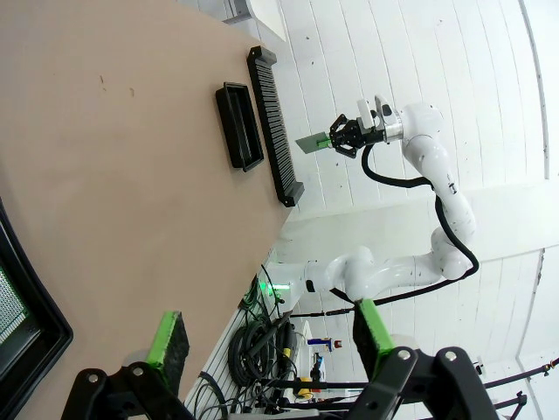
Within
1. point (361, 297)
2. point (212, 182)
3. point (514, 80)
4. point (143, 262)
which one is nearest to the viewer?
point (143, 262)

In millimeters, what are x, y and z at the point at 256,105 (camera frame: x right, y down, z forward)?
(-65, -301, 847)

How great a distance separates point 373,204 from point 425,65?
3.277 ft

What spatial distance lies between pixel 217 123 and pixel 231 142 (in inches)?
1.92

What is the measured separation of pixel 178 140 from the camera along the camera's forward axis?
1.511ft

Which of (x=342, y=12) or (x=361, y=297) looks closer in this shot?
(x=361, y=297)

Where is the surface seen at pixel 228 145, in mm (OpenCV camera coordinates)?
(-104, -138, 629)

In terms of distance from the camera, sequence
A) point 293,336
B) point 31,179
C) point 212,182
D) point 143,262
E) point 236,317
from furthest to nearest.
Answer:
point 293,336, point 236,317, point 212,182, point 143,262, point 31,179

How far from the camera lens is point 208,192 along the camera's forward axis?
534 mm

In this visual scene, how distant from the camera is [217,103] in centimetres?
60.5

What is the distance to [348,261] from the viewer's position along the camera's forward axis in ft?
3.561

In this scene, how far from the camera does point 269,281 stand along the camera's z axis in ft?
3.560

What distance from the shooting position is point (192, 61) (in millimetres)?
519

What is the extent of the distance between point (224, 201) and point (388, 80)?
1.670 meters

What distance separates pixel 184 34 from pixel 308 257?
6.312 ft

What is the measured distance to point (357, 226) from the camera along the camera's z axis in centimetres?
210.3

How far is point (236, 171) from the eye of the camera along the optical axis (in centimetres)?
66.3

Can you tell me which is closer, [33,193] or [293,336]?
[33,193]

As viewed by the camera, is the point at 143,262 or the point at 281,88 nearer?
the point at 143,262

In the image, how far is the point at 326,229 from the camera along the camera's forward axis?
2.171 m

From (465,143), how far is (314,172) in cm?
104.9

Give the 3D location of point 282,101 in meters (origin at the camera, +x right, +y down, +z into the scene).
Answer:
(0.020, -0.748, 2.021)

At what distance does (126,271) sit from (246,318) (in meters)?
0.673
